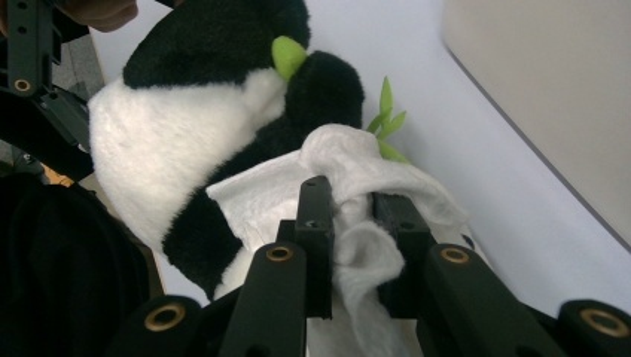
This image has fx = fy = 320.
Is the surface at (183, 243) in front of the surface at (287, 173), as seen from the camera?
a: No
b: Yes
a: No
From this vantage point, how far off is the surface at (231, 55)?
a: 5.4 in
b: 10.2 in
c: 19.0 in
d: 35.4 in
a: 5.4 in
What is the distance between the camera and the surface at (573, 60)?
a: 11.5 in
b: 21.4 in
c: 6.2 in
d: 3.3 in
c: 6.2 in
how far apart the surface at (231, 55) and the surface at (287, 173)
a: 4.5 in
b: 15.6 in
c: 8.4 in
d: 2.4 in
d: 2.4 in
Tell which is farther away: the surface at (45, 159) or the surface at (521, 78).
a: the surface at (521, 78)
b: the surface at (45, 159)
b: the surface at (45, 159)
Distance between the surface at (45, 159) and the surface at (521, 78) please
a: 25.3 in
b: 54.3 in
a: 25.3 in
